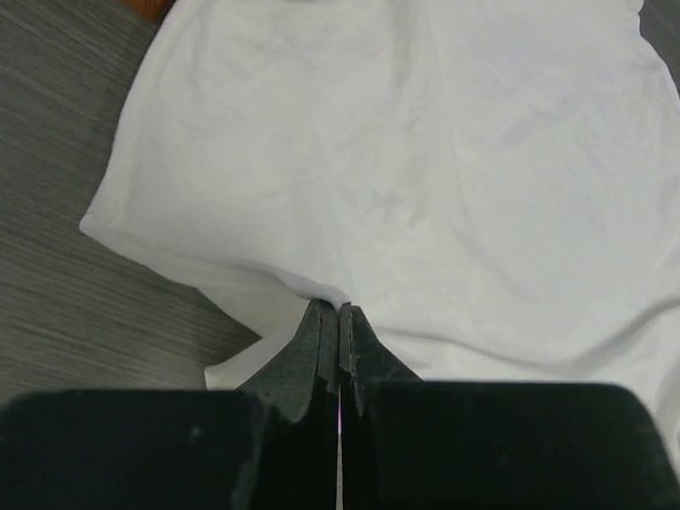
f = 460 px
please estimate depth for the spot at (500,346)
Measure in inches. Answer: 15 in.
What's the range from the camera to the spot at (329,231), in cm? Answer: Depth: 30 cm.
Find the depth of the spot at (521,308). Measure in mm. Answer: Its depth is about 383 mm.
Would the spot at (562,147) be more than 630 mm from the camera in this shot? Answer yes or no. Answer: no
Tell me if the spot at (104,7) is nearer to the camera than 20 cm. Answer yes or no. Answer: no
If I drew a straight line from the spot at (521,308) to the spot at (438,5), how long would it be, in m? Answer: approx 0.25 m
